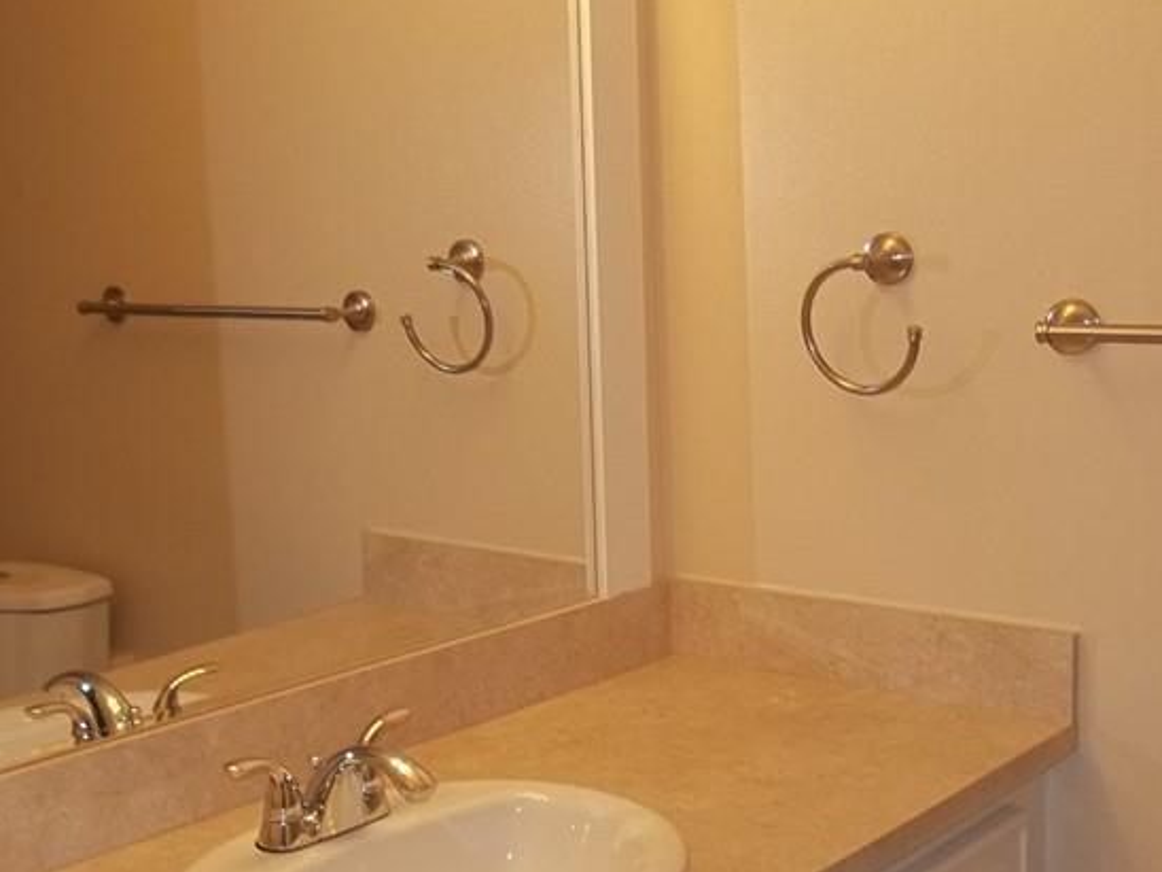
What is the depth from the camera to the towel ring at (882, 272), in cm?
187.7
